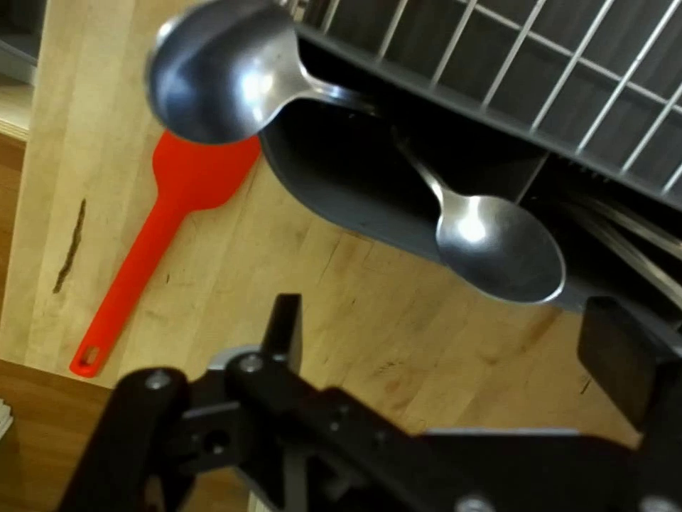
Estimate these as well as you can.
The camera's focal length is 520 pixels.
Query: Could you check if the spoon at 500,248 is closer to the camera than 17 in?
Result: yes
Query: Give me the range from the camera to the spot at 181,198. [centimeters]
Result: around 33.9 cm
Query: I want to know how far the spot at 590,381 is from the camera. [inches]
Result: around 17.0 in
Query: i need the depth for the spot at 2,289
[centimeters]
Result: around 142.2 cm
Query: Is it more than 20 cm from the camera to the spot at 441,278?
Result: yes
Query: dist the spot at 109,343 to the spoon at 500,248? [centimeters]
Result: around 32.1 cm
